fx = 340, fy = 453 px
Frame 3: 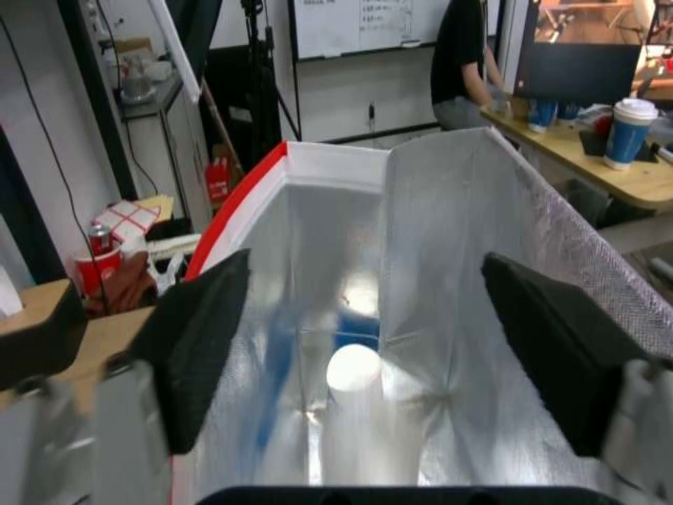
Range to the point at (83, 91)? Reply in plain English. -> Looks like 1.02 metres.
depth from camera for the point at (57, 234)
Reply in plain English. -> Depth: 0.82 metres.
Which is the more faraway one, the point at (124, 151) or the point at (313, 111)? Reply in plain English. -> The point at (313, 111).
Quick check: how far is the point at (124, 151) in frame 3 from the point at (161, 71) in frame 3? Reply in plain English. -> My estimate is 0.85 metres.
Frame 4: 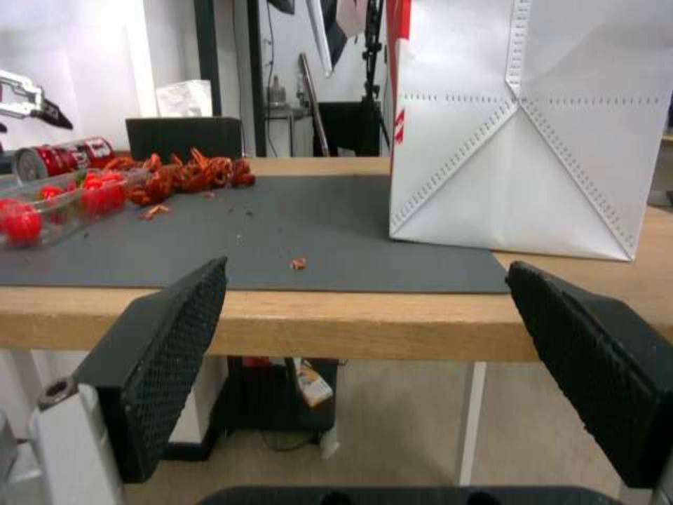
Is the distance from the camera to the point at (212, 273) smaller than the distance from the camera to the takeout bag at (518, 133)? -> yes
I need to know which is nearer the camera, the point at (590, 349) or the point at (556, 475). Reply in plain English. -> The closer one is the point at (590, 349).
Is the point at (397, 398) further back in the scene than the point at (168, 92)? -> yes
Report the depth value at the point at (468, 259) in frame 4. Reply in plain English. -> 0.28 metres or so.
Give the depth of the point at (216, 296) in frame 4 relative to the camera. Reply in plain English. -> 0.11 metres.
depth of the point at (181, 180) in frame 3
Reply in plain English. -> The depth is 1.69 metres.
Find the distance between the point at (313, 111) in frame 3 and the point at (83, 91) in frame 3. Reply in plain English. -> 1.77 metres or so.
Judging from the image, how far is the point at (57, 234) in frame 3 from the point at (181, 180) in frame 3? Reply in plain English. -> About 0.90 metres, straight-line.
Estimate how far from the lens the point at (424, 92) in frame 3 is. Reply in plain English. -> The depth is 2.77 metres.
